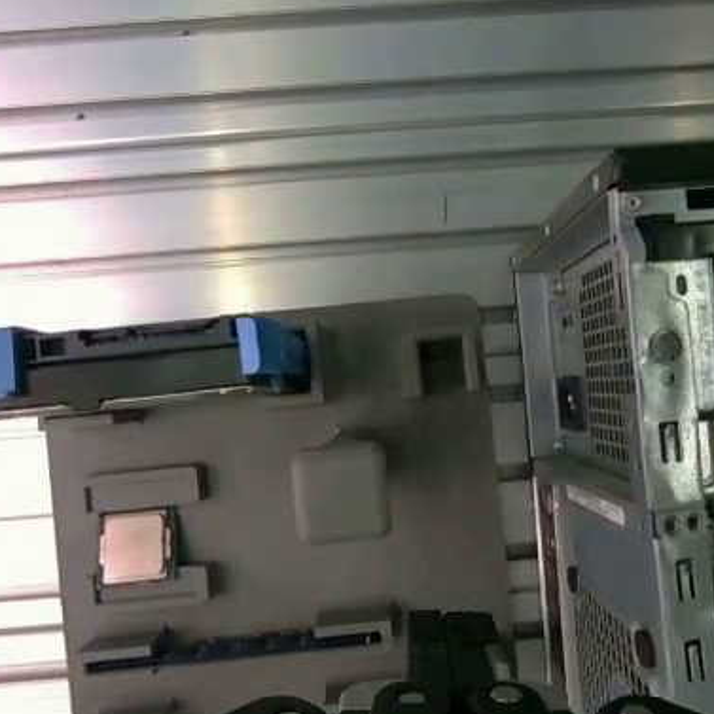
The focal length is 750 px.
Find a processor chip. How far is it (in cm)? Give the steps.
Pixel: (139, 548)
Edge pixels: (100, 550), (171, 544)
Size in the image = sqrt((171 - 100)^2 + (550 - 544)^2) = 71 px
Actual size ≈ 3.4 cm
Distance = focal length * actual size / size in the image = 750 * 3.4 / 71 = 35.9 cm
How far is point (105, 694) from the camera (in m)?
0.360
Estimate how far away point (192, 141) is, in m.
0.384
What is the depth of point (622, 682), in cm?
24.8
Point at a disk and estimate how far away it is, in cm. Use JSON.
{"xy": [108, 370], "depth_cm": 22.2}
